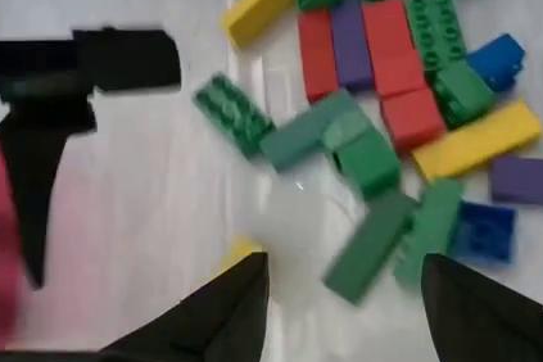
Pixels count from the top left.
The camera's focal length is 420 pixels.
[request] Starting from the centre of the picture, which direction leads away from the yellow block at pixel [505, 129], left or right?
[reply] left
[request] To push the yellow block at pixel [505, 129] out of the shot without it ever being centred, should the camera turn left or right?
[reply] left
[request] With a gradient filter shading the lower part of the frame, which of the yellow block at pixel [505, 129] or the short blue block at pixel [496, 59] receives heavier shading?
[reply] the yellow block
